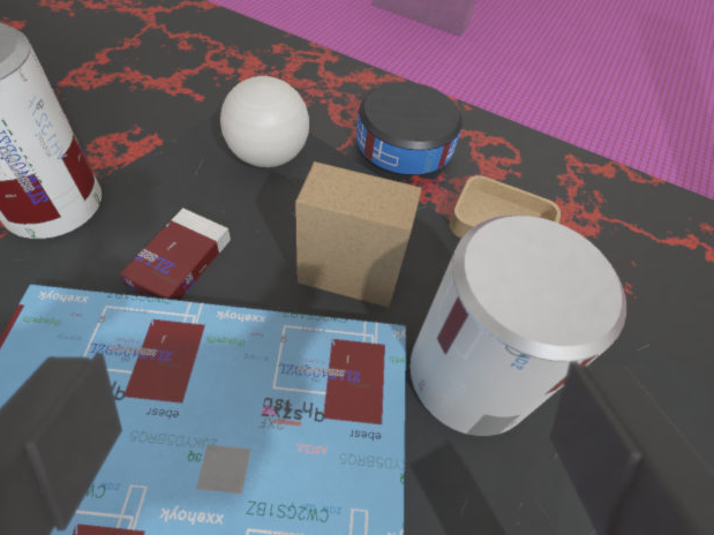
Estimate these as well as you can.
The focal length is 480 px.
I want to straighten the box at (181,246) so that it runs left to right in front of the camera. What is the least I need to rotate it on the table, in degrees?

65

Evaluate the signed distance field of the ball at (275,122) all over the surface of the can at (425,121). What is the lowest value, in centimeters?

4.2

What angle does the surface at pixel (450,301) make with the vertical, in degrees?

0

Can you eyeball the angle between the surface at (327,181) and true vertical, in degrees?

90

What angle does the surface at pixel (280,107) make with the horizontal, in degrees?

38

